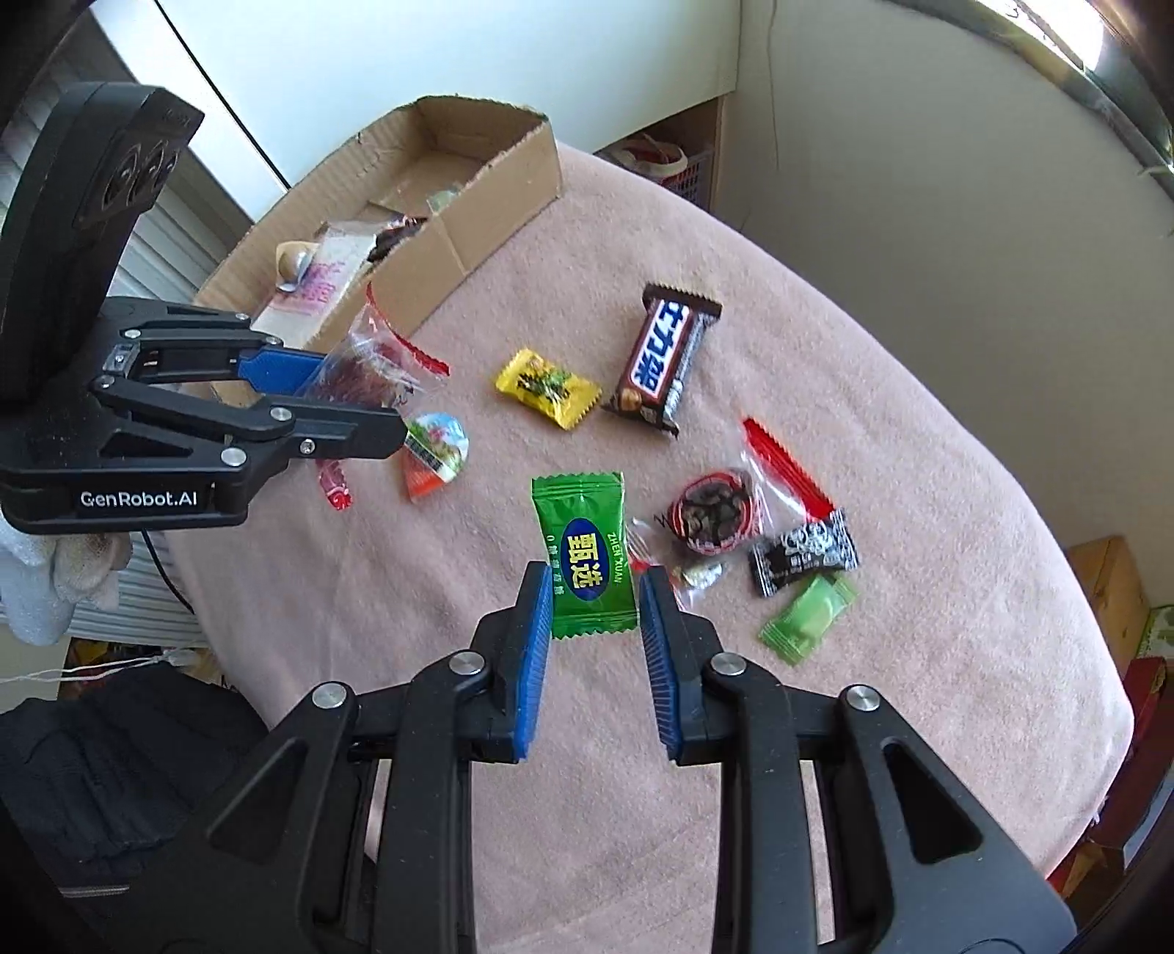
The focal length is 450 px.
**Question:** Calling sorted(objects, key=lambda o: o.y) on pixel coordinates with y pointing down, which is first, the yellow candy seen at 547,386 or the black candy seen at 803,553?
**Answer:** the yellow candy

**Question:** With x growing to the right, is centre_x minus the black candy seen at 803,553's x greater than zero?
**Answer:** no

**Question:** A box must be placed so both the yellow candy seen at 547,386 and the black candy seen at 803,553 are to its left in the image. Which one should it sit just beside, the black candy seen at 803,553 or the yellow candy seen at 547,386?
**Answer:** the black candy

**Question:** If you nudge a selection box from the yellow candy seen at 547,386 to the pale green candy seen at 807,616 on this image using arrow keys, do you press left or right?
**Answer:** right

